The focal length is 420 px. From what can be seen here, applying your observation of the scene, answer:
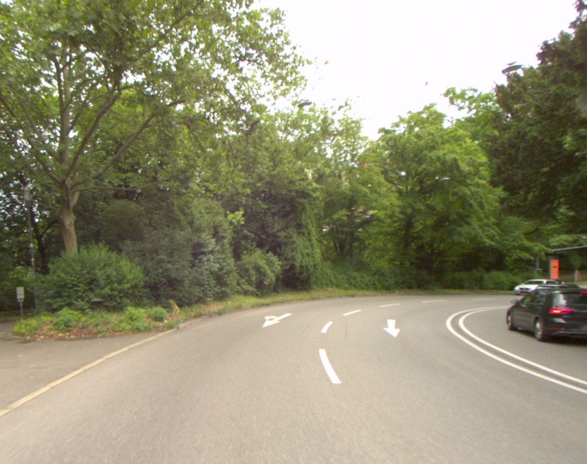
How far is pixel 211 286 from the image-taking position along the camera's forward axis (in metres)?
16.8

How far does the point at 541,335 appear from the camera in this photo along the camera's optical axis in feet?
42.0

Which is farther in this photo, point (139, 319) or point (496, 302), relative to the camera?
point (496, 302)

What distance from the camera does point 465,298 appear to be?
3401cm

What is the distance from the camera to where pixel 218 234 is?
19.9 m

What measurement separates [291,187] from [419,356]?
56.3 feet

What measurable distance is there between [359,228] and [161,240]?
22679 mm

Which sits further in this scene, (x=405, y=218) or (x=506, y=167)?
(x=405, y=218)

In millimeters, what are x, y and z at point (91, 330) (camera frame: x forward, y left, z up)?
(9914, 5315, -2530)

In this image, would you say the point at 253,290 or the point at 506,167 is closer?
the point at 506,167

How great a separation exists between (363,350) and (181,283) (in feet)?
22.6

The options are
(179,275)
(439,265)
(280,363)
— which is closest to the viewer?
(280,363)

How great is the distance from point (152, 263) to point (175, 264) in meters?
1.29

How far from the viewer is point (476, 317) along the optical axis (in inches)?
810

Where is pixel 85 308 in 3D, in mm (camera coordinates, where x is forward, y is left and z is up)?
(11112, 6100, -2197)

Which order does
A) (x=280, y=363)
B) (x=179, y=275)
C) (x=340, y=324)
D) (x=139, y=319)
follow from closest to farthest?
(x=280, y=363) → (x=139, y=319) → (x=179, y=275) → (x=340, y=324)

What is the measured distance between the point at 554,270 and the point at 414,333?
264ft

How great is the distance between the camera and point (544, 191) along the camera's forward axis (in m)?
18.6

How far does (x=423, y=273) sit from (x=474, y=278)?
8.60 m

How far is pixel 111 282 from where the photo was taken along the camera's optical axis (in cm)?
1188

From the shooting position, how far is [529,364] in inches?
384

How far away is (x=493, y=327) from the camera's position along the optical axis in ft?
55.7

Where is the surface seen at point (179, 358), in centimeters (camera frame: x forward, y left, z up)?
(812, 235, -259)
